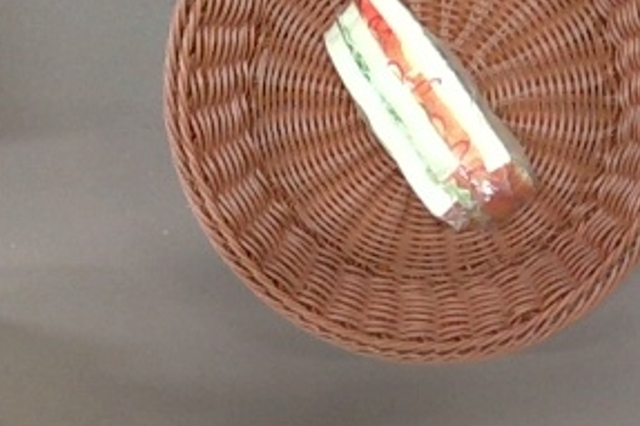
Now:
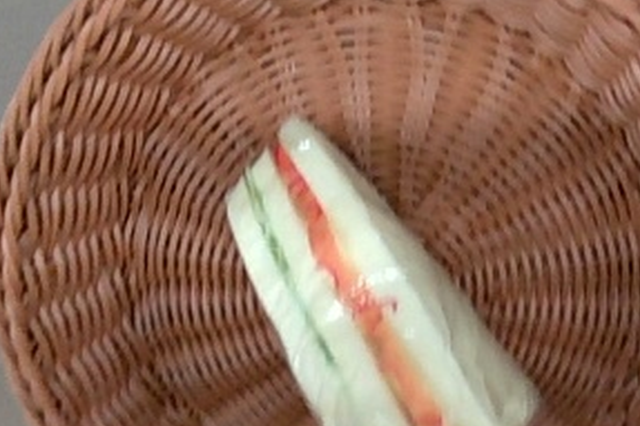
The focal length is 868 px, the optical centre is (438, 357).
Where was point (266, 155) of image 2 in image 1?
[351, 5]
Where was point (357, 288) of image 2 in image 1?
[415, 73]
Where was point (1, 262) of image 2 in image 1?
[177, 72]
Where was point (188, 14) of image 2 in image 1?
out of view
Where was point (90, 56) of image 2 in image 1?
out of view
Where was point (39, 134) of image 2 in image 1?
out of view
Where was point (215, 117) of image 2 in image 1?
out of view
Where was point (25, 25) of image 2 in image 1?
out of view
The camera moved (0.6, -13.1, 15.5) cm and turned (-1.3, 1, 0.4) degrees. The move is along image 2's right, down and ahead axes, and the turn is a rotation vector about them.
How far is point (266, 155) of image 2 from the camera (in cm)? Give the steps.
Same point in image 1: (351, 5)
Lens distortion: small
Corrected for the turn = (351, 5) rotated by (1.3, -1, -0.4) degrees = (332, -18)
Disparity in y = -18 - 155 = -173 px
Pixels from centre = -18 - 357 = -375 px
Depth = (focal length * move down - pixels from centre * move ahead) / disparity = (868 * (-13.1) - (-375) * 15.5) / (-173) = (-11370.8 - (-5812.5)) / (-173) = -5558.3 / (-173) = 32.1 cm
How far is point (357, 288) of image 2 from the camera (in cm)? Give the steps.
Same point in image 1: (415, 73)
Lens distortion: small
Corrected for the turn = (415, 73) rotated by (1.3, -1, -0.4) degrees = (398, 51)
Disparity in y = 51 - 288 = -237 px
Pixels from centre = 51 - 357 = -306 px
Depth = (focal length * move down - pixels from centre * move ahead) / disparity = (868 * (-13.1) - (-306) * 15.5) / (-237) = (-11370.8 - (-4743)) / (-237) = -6627.8 / (-237) = 28.0 cm
